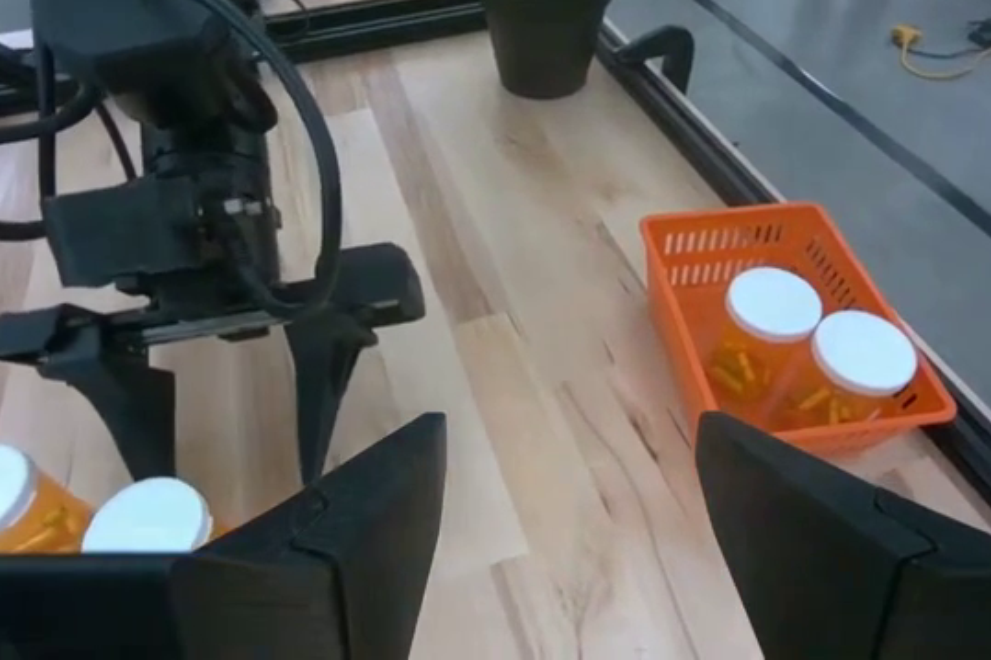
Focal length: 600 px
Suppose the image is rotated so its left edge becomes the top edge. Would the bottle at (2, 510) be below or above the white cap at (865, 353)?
above
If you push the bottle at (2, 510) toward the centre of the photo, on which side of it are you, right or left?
left
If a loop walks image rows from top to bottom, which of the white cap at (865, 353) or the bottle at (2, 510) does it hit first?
the white cap
